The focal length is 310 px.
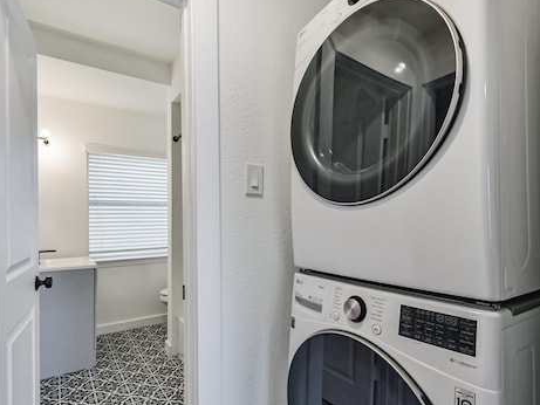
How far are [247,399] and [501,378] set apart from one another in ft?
2.72

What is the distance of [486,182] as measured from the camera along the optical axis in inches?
22.8

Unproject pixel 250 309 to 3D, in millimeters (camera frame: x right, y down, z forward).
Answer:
(-75, 394, 1118)

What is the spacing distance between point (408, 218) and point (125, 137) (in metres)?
3.50

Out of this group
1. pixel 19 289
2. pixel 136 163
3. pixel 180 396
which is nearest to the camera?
pixel 19 289

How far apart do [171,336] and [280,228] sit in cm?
198

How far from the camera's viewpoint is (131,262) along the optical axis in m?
3.43

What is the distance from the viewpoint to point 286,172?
4.05ft

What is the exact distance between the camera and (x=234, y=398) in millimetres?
1059

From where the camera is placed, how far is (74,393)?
2.01 meters

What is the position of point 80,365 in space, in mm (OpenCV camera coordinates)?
(-1501, 1292, 2335)

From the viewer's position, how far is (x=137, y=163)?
11.9 ft

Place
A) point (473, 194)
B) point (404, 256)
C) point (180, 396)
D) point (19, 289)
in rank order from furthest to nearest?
point (180, 396) > point (19, 289) > point (404, 256) > point (473, 194)

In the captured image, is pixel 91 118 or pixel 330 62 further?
pixel 91 118

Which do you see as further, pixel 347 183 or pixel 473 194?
pixel 347 183

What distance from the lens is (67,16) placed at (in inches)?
73.8

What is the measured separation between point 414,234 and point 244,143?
68 cm

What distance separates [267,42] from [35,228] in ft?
4.10

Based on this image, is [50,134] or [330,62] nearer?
[330,62]

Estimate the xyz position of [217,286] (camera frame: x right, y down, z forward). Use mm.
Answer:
(-183, 289, 1049)

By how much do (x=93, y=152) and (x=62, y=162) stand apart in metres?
0.30

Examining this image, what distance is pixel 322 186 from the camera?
89cm

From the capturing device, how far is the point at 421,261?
26.1 inches
